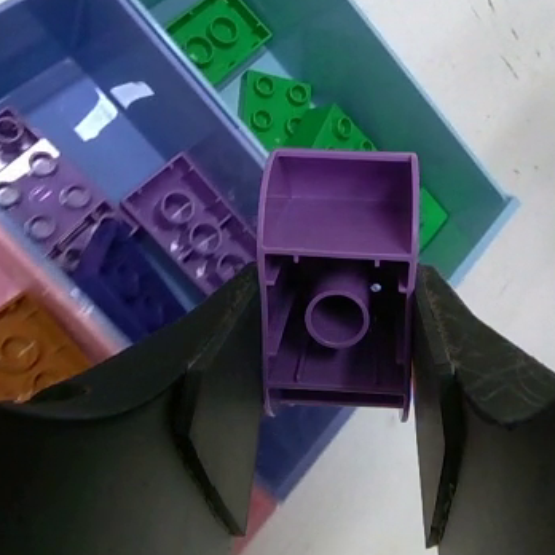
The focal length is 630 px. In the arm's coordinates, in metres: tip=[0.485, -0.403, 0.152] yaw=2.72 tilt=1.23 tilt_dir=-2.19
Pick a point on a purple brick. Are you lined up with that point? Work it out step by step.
Purple brick: at (338, 275)
Going straight down, the gripper lands at: (340, 278)
Gap right in the picture: about -0.008 m
Gap up in the picture: about -0.002 m
Picture right, in the arm's axes = (cos(yaw), sin(yaw)) = (cos(2.72), sin(2.72)) = (-0.912, 0.409)
Picture up, in the arm's axes = (-sin(yaw), cos(yaw)) = (-0.409, -0.912)
Move = gap right * picture right + gap up * picture up = -0.008 * (-0.912, 0.409) + (-0.002) * (-0.409, -0.912) = (0.008, -0.001) m
Target = tip + move = (0.485, -0.403) + (0.008, -0.001) = (0.493, -0.404) m
Length of the move = sqrt(0.008^2 + (-0.001)^2) = 0.008 m
Lined up (within 0.02 m)? 0.008 < 0.02, so yes
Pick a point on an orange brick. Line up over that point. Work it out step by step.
Orange brick: at (16, 348)
Going straight down, the gripper lands at: (340, 278)
Gap right in the picture: about -0.065 m
Gap up in the picture: about -0.013 m
Picture right, in the arm's axes = (cos(yaw), sin(yaw)) = (cos(2.72), sin(2.72)) = (-0.912, 0.409)
Picture up, in the arm's axes = (-sin(yaw), cos(yaw)) = (-0.409, -0.912)
Move = gap right * picture right + gap up * picture up = -0.065 * (-0.912, 0.409) + (-0.013) * (-0.409, -0.912) = (0.065, -0.015) m
Target = tip + move = (0.485, -0.403) + (0.065, -0.015) = (0.550, -0.418) m
Length of the move = sqrt(0.065^2 + (-0.015)^2) = 0.067 m
Lined up before the move (within 0.02 m)? 0.067 >= 0.02, so no
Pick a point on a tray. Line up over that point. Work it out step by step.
Tray: at (378, 43)
Going straight down, the gripper lands at: (340, 278)
Gap right in the picture: about 0.045 m
Gap up in the picture: about 0.107 m
Picture right, in the arm's axes = (cos(yaw), sin(yaw)) = (cos(2.72), sin(2.72)) = (-0.912, 0.409)
Picture up, in the arm's axes = (-sin(yaw), cos(yaw)) = (-0.409, -0.912)
Move = gap right * picture right + gap up * picture up = 0.045 * (-0.912, 0.409) + 0.107 * (-0.409, -0.912) = (-0.085, -0.079) m
Target = tip + move = (0.485, -0.403) + (-0.085, -0.079) = (0.400, -0.482) m
Length of the move = sqrt((-0.085)^2 + (-0.079)^2) = 0.116 m
Lined up before the move (within 0.02 m)? 0.116 >= 0.02, so no
